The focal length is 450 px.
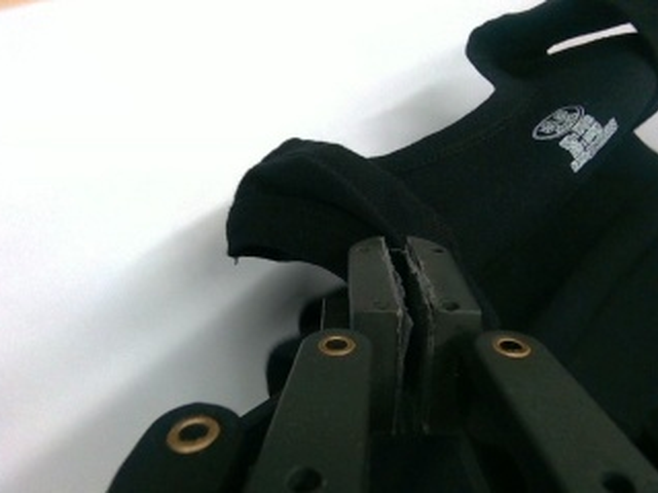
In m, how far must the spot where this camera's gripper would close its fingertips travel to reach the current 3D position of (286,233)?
0.031

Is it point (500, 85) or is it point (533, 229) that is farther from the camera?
point (500, 85)

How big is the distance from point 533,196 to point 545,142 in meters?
0.028

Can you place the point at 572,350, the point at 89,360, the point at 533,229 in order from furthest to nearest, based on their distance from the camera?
the point at 572,350, the point at 89,360, the point at 533,229

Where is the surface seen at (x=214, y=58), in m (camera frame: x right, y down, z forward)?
(-0.070, -0.117, 0.279)

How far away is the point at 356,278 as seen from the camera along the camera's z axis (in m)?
0.091

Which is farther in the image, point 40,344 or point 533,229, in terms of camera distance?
point 40,344

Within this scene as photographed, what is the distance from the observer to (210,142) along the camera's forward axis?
0.239m

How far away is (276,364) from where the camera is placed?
7.02 inches

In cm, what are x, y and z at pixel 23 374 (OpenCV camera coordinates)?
(-10.8, 4.6, 16.3)

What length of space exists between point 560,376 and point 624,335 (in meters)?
0.199

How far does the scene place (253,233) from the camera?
0.416 ft

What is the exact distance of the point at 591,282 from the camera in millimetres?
231

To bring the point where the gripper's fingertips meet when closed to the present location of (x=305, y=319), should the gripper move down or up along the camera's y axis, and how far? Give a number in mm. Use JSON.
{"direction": "down", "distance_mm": 25}

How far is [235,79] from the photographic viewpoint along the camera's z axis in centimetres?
27.2

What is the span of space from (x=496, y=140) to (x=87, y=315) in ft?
0.558

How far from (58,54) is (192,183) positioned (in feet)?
0.394

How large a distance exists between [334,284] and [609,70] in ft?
0.485

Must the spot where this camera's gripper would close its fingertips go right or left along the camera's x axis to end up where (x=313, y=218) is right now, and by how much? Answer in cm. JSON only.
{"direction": "left", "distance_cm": 2.1}

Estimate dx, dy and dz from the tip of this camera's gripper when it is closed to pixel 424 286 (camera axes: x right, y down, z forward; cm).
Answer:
(0.2, 0.1, -2.5)

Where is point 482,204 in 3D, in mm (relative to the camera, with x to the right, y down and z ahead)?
(48, -13, 136)

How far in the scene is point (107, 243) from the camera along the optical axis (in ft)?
0.647

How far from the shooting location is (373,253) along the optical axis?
0.098 metres

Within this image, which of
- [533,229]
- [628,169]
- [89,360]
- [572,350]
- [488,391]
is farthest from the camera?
[628,169]

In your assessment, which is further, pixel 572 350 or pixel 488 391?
pixel 572 350

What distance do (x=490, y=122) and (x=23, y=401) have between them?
19.5 centimetres

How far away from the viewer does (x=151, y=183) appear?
0.716ft
